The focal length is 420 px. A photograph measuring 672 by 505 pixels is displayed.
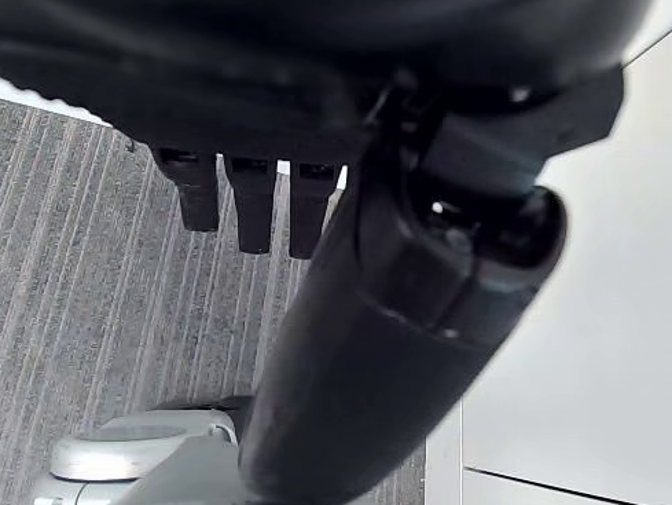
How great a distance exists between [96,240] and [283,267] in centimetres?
28.5

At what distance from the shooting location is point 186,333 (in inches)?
24.64

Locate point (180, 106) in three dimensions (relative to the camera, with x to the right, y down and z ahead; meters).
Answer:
(-0.022, -0.021, 0.061)

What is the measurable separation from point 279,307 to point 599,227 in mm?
452

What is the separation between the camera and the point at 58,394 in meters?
0.552

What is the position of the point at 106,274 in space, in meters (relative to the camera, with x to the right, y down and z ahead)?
(-0.341, 0.032, 0.619)

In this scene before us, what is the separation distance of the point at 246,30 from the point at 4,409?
67.3cm

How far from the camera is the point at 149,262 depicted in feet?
2.112

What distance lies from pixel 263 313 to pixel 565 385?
0.426 m

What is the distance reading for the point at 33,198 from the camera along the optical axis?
0.623m

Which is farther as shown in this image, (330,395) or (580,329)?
(580,329)

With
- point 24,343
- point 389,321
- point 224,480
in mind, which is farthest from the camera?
point 24,343

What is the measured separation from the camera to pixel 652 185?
0.382 meters

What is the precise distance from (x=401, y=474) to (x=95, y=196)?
64.6 cm

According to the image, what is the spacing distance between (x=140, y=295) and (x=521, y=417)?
541 millimetres

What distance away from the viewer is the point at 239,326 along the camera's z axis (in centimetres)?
65.2

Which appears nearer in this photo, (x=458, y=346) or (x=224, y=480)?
(x=458, y=346)

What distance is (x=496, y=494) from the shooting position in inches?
19.97

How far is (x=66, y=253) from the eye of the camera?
612 mm

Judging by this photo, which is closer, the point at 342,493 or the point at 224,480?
the point at 342,493

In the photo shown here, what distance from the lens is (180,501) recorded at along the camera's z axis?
105 millimetres

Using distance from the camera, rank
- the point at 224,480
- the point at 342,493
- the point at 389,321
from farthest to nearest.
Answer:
the point at 224,480, the point at 342,493, the point at 389,321

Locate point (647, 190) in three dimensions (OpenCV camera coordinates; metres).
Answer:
(0.279, -0.055, 0.384)
